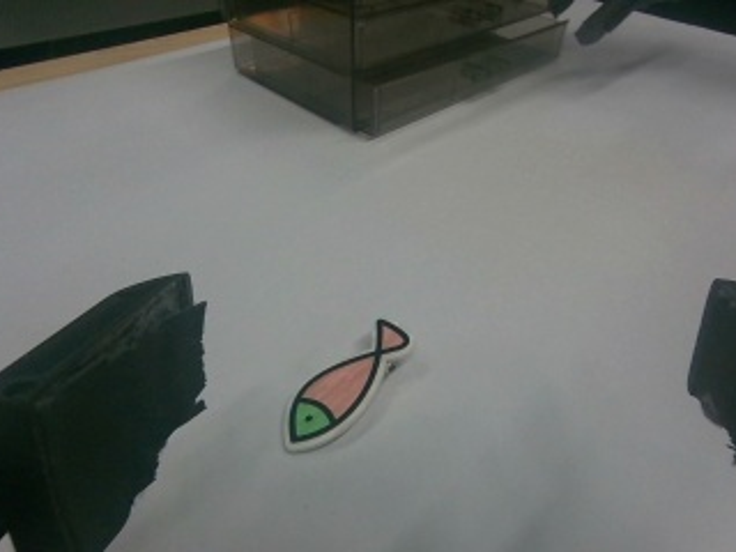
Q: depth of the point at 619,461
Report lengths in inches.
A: 6.2 in
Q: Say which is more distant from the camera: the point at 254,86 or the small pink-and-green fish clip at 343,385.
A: The point at 254,86
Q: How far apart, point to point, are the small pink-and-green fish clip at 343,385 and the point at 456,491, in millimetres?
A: 50 mm
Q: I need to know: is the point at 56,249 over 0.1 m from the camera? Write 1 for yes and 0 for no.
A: 1
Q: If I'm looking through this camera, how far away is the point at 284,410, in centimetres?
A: 17.2 cm
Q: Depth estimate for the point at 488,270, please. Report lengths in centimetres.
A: 22.6 cm
